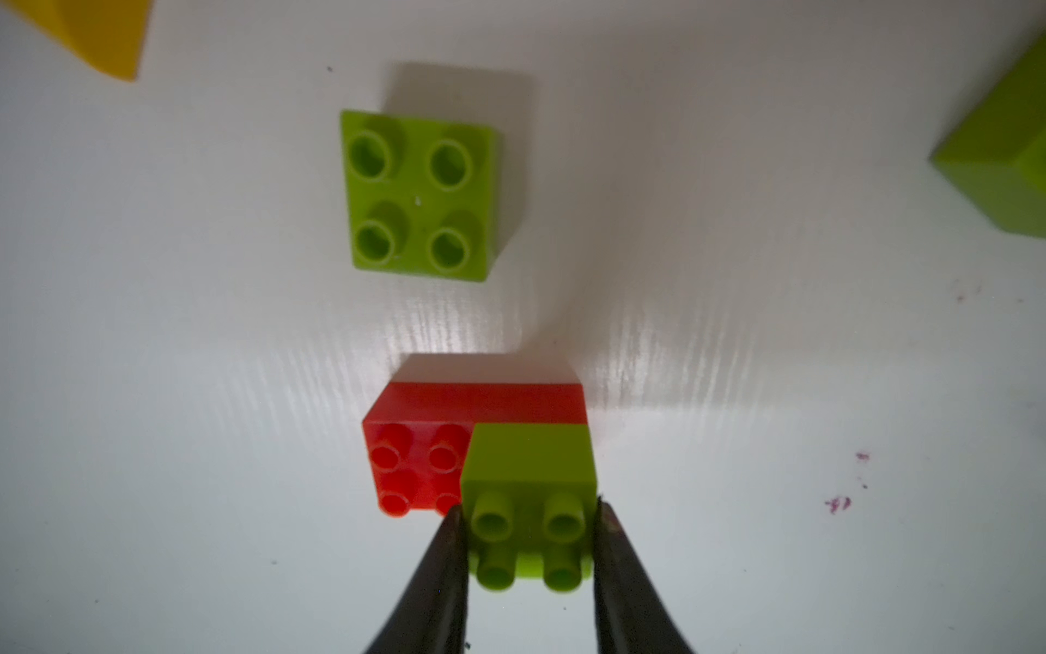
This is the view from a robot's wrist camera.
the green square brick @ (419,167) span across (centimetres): 3.3
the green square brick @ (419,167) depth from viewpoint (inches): 3.1
